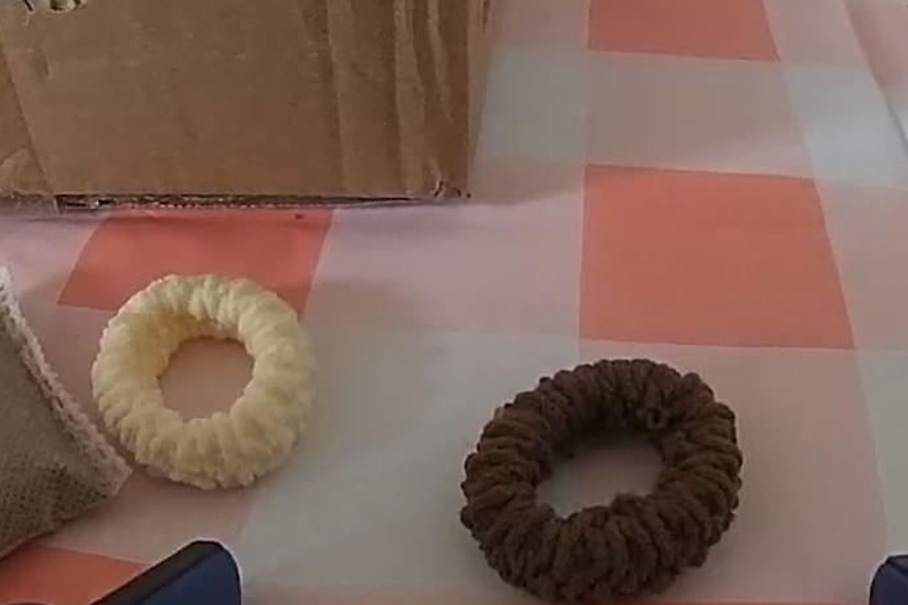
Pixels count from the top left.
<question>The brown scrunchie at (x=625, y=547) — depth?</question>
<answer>It's about 147 mm away.</answer>
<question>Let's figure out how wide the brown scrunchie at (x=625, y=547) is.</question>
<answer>Around 45 mm, I'd say.</answer>
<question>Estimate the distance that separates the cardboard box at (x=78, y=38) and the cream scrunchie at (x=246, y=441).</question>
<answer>Best guess: 90 mm.</answer>
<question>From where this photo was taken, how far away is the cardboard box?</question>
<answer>Approximately 173 mm.</answer>
